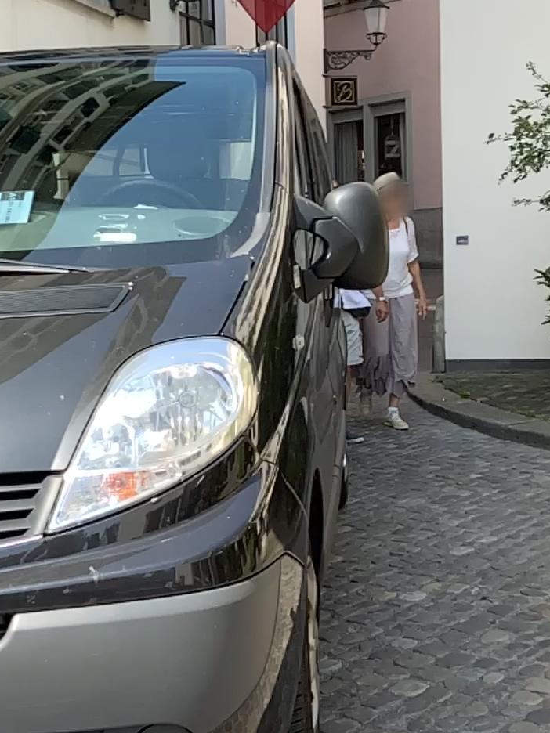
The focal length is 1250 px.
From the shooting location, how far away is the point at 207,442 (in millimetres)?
2625

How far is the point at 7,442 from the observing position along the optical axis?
102 inches

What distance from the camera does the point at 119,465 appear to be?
98.9 inches

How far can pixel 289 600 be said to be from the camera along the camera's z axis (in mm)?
2498

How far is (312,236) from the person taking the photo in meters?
3.23

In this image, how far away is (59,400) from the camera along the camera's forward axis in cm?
271

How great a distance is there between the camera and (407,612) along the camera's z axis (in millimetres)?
4272

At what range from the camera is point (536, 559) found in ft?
16.0

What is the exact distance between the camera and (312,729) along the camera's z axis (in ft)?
9.84
